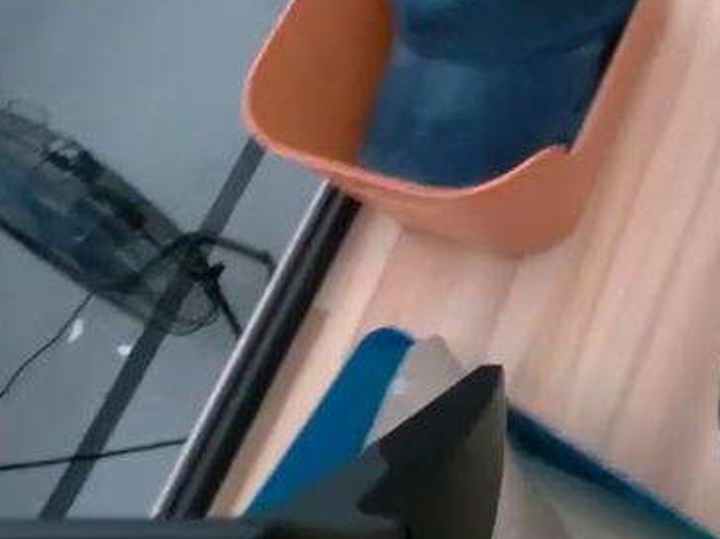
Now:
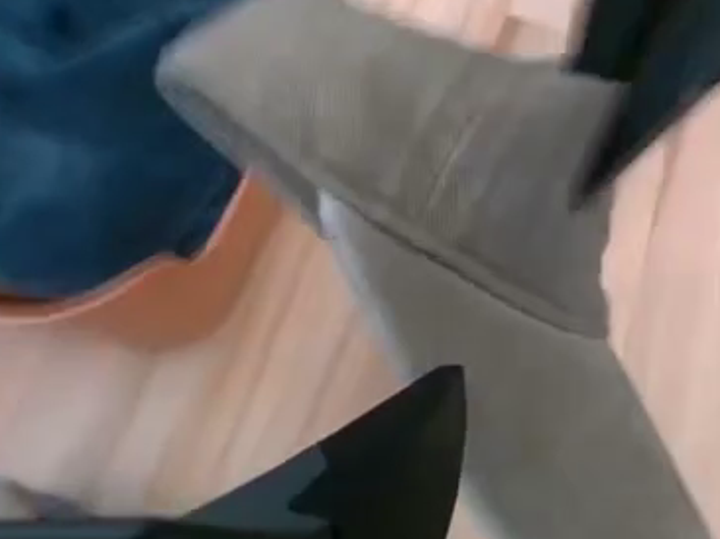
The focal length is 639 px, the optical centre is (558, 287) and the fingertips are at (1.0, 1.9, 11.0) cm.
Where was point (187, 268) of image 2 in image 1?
[566, 157]
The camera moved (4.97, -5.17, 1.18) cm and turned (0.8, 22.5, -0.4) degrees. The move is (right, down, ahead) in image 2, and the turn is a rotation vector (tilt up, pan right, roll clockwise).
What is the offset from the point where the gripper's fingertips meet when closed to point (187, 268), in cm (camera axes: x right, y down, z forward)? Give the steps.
Match in image 1: (566, 157)
Lens distortion: small
Without the rotation = (566, 157) rotated by (-0.8, -22.5, 0.4) degrees = (304, 156)
Parallax in x = 304 - 187 = 117 px
Pixels from centre = 304 - 558 = -254 px
Depth = (focal length * move right - pixels from centre * move ahead) / parallax = (639 * 4.97 - (-254) * 1.18) / 117 = (3175.83 - (-299.72)) / 117 = 3475.55 / 117 = 29.7 cm
Right of the camera: about -17.4 cm
Down from the camera: about -0.9 cm
From the fingertips = (right, down, depth) - fingertips = (-17.4, -0.9, 29.7) - (1.0, 1.9, 11.0) = (-18.4, -2.8, 18.7) cm
Between the fingers? no
